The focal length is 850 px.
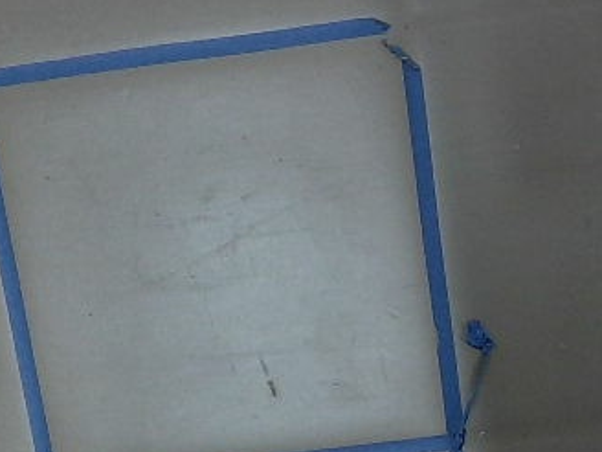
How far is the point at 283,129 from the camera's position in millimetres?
474

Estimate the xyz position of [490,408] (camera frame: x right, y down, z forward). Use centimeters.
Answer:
(10.9, 10.5, 48.0)

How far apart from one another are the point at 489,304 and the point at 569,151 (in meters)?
0.096

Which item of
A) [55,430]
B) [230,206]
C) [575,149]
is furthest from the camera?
[55,430]

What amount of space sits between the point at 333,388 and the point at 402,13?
21.4 cm

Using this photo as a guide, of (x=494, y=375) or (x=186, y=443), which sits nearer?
(x=494, y=375)

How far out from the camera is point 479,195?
46.4cm

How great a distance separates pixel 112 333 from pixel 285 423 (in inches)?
4.40

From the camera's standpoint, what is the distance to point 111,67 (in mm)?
483

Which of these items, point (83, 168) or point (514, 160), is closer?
point (514, 160)

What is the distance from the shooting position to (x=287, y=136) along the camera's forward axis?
47.5cm

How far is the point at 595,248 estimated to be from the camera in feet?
1.506

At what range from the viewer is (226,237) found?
1.601ft

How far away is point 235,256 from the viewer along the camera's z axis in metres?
0.489

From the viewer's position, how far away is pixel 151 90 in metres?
0.482

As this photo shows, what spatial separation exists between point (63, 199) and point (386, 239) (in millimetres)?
182

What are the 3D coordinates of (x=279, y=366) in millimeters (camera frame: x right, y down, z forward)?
(-12, 81, 494)

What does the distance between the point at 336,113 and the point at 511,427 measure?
20.5 cm

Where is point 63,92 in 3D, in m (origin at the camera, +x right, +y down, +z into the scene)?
(-0.129, -0.073, 0.489)

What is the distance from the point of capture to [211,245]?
0.490 meters

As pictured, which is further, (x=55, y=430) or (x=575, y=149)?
(x=55, y=430)

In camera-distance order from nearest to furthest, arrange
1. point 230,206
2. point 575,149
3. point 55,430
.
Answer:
point 575,149, point 230,206, point 55,430

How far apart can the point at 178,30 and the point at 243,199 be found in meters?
0.098
